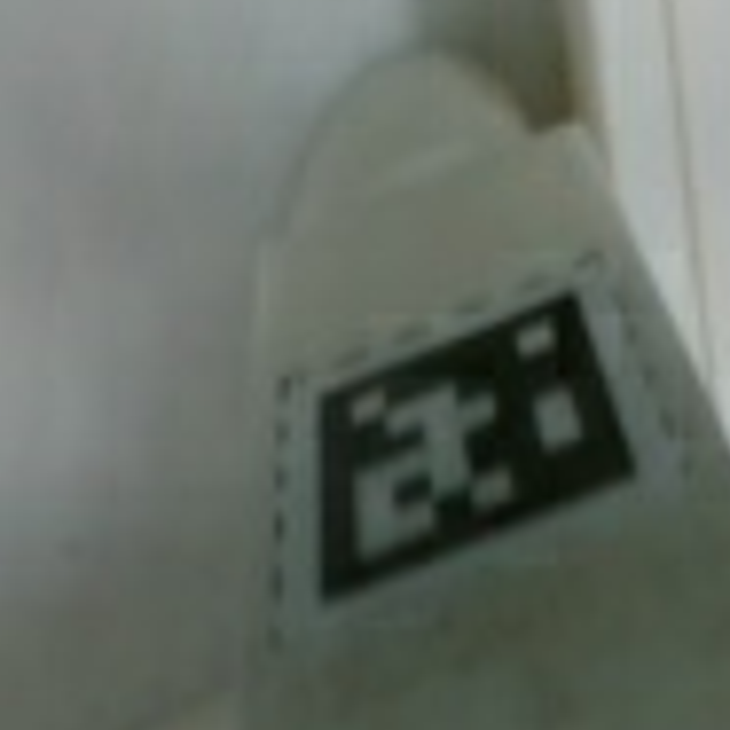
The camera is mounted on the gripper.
Estimate how far from the lens the surface at <82, 302> is. Give it in inches. -> The surface at <82, 302> lies at roughly 5.7 in from the camera.
Which object lies further away from the lens, the surface at <569, 365> or the surface at <388, 137>? -> From the camera's viewpoint, the farther of the surface at <569, 365> and the surface at <388, 137> is the surface at <388, 137>.
the camera and the surface at <270, 145> more than 3 in apart? -> yes
farther from camera: the surface at <380, 223> or the surface at <553, 90>? -> Out of the surface at <380, 223> and the surface at <553, 90>, the one further from the camera is the surface at <553, 90>.
